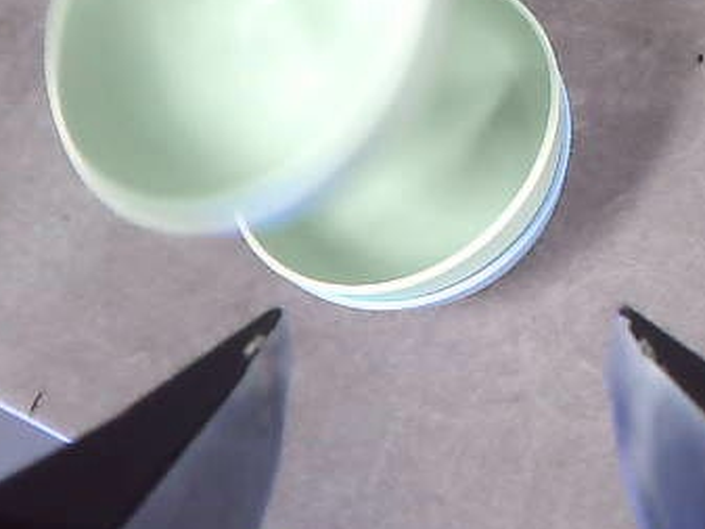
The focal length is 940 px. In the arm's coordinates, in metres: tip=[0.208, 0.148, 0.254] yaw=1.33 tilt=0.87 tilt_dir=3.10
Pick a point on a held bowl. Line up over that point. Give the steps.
Held bowl: at (237, 9)
Where the gripper would land: (593, 524)
Gap right in the picture ≈ -0.104 m
Gap up in the picture ≈ 0.155 m
Picture right, in the arm's axes = (cos(yaw), sin(yaw)) = (cos(1.33), sin(1.33)) = (0.238, 0.971)
Picture up, in the arm's axes = (-sin(yaw), cos(yaw)) = (-0.971, 0.238)
Move = gap right · picture right + gap up · picture up = -0.104 · (0.238, 0.971) + 0.155 · (-0.971, 0.238) = (-0.175, -0.064) m
Goal = tip + move = (0.208, 0.148) + (-0.175, -0.064) = (0.033, 0.084) m
Distance to move = √((-0.175)² + (-0.064)²) = 0.186 m
Lined up already (within 0.02 m)? 0.186 ≥ 0.02, so no
